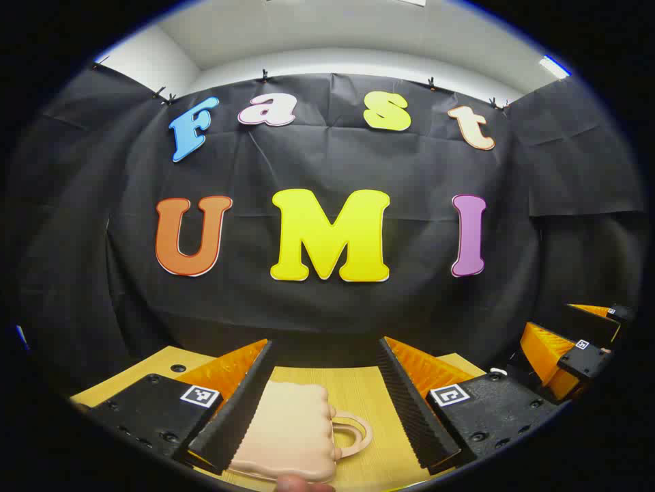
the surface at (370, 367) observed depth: 0.573 metres
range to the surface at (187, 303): 0.559 metres
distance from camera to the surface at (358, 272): 0.575 metres
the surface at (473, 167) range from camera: 0.596 metres
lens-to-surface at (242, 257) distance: 0.571 metres
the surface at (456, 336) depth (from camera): 0.578 metres
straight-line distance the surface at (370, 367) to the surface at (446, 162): 0.798 metres
